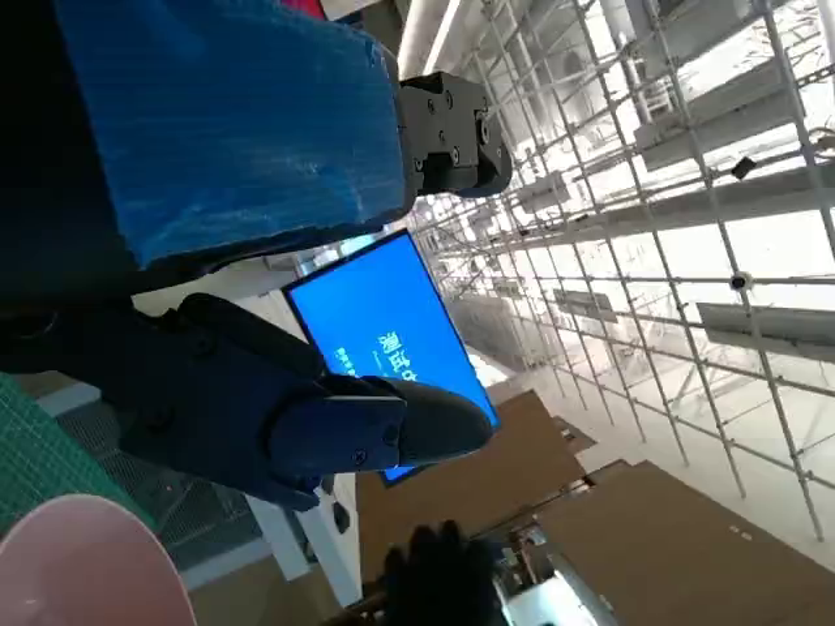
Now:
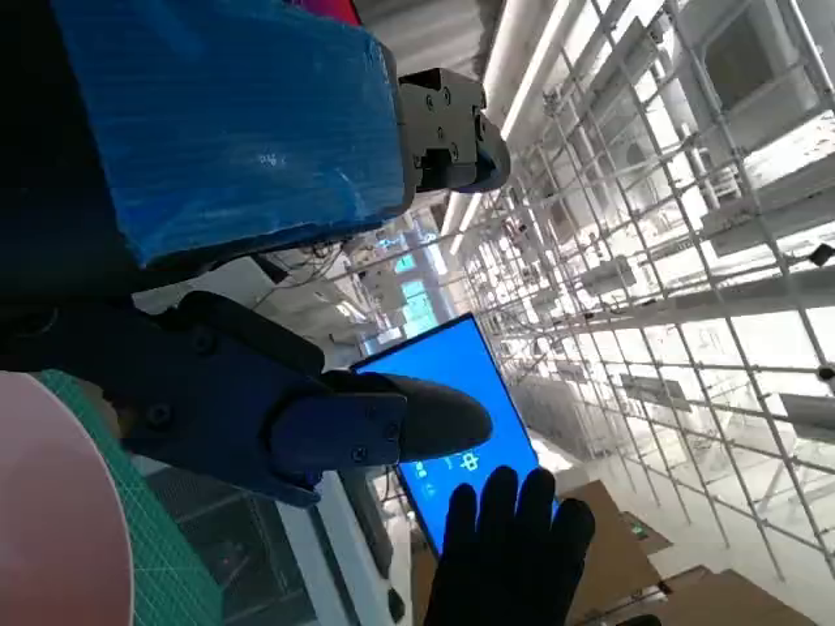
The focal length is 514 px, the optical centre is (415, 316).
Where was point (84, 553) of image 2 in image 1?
out of view
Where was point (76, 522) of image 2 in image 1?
out of view
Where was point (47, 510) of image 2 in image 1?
out of view
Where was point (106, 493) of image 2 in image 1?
out of view
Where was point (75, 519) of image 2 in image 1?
out of view
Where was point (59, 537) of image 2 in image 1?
out of view
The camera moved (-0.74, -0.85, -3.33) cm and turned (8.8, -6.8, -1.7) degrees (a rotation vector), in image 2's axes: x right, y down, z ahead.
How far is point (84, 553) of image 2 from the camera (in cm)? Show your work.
Same point in image 1: out of view, so can't triangulate
Depth ≈ 29.8 cm
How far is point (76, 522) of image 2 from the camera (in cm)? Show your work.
Same point in image 1: out of view, so can't triangulate
Depth ≈ 30.1 cm
